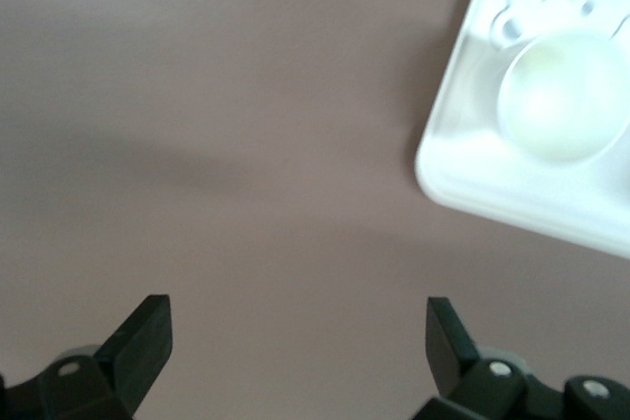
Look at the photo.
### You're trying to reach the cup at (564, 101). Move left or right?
right

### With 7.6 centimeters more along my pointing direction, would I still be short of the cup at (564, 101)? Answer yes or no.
Yes

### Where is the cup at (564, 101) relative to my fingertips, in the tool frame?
18.4 centimeters right, then 8.9 centimeters up, then 15.8 centimeters forward

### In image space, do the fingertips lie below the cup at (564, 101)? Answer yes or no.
Yes

